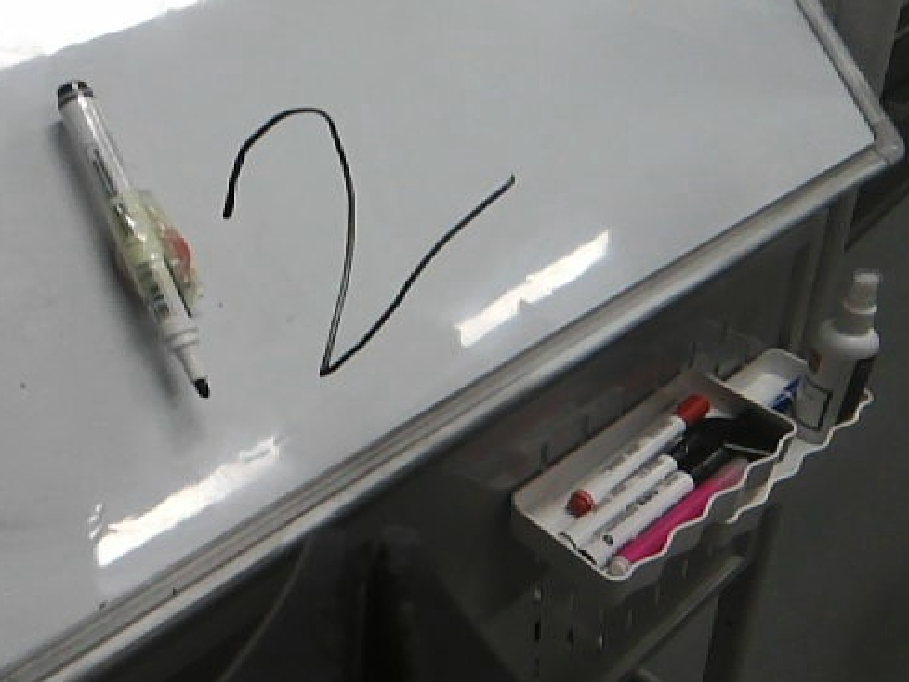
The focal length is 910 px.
what is distance of the marker tray @ 540,515 to the camera
[millimetres] 558
the marker tray @ 540,515, width
[millimetres] 93
